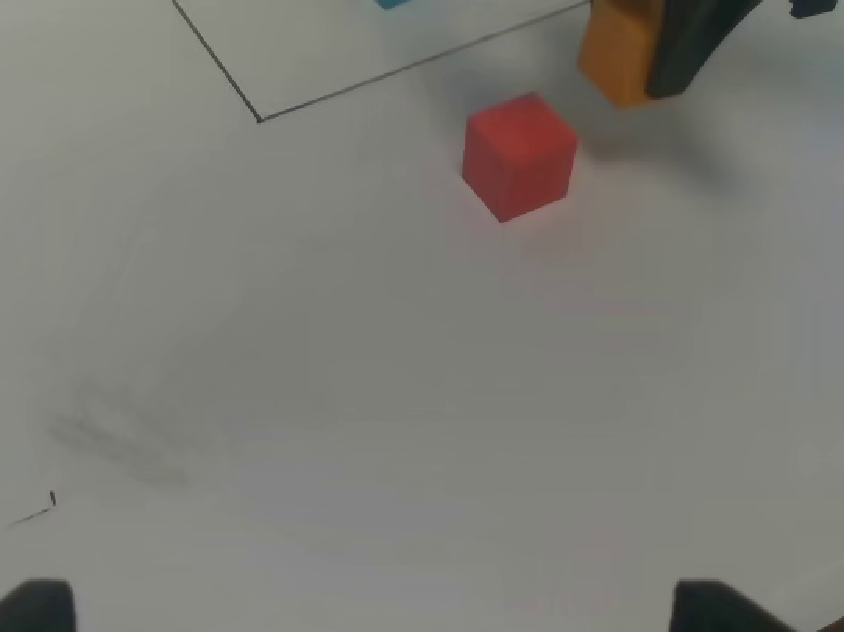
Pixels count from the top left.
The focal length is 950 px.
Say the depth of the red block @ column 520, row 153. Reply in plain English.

The red block @ column 520, row 153 sits 0.448 m from the camera.

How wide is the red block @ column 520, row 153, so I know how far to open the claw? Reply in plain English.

The real width of the red block @ column 520, row 153 is roughly 0.059 m.

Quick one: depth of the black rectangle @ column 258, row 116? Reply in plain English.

The black rectangle @ column 258, row 116 appears at a camera distance of 0.526 m.

